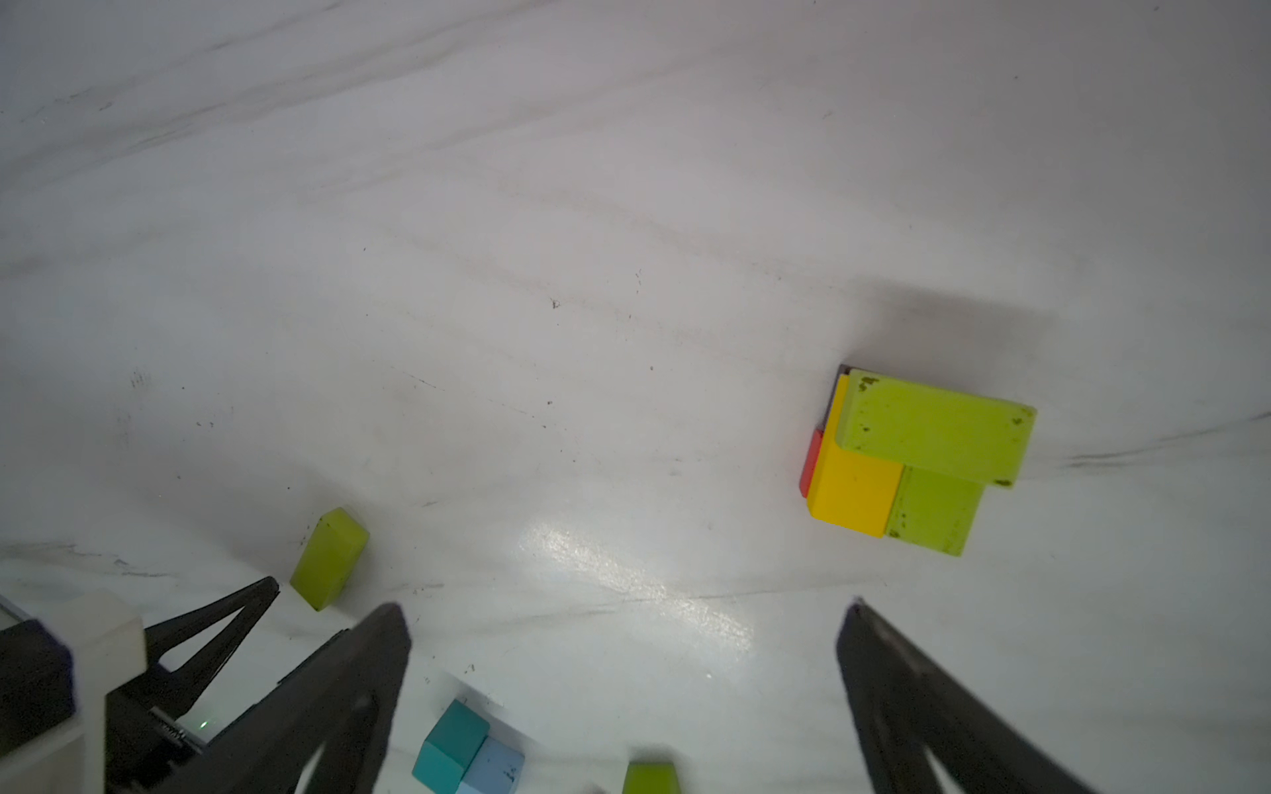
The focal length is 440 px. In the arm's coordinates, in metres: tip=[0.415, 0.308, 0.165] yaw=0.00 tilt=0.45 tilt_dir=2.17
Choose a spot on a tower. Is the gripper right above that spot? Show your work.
Tower: pixel (914, 460)
Going straight down, the gripper lands at: (687, 448)
Offset right in the picture ≈ 0.092 m
Offset up in the picture ≈ 0.012 m (measured parallel to the ground, though from here the point appears below the landing spot)
Picture right, in the arm's axes = (cos(yaw), sin(yaw)) = (cos(0.00), sin(0.00)) = (1.000, 0.000)
Picture up, in the arm's axes = (-sin(yaw), cos(yaw)) = (0.000, 1.000)
Move = offset right * picture right + offset up * picture up = 0.092 * (1.000, 0.000) + 0.012 * (0.000, 1.000) = (0.092, 0.012) m
Target = tip + move = (0.415, 0.308) + (0.092, 0.012) = (0.507, 0.320) m
Distance to move = sqrt(0.092^2 + 0.012^2) = 0.093 m
Lined up (within 0.02 m)? 0.093 >= 0.02, so no
